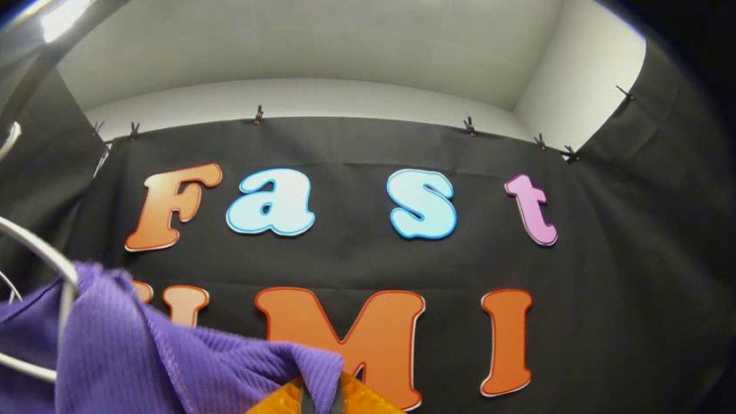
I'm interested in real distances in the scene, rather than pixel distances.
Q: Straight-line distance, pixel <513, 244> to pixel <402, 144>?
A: 0.415 metres
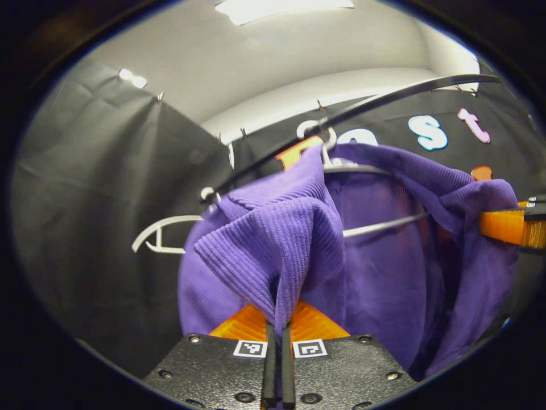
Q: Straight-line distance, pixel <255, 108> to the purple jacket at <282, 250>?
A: 2.180 metres
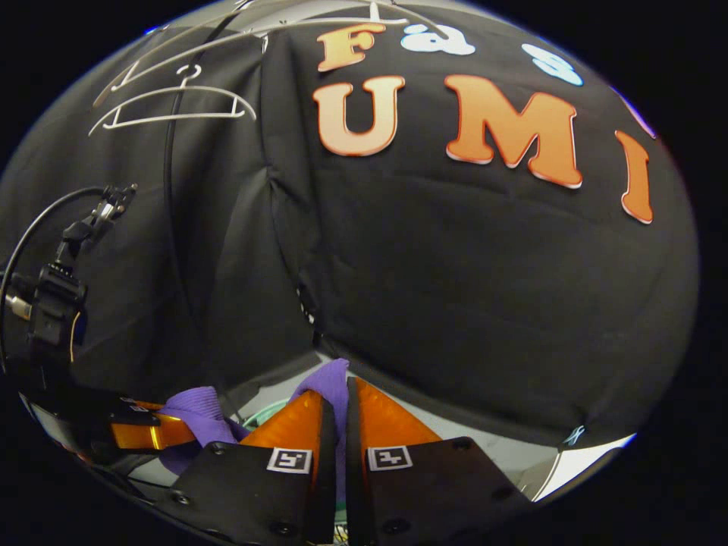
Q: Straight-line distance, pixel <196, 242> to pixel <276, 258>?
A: 0.370 metres
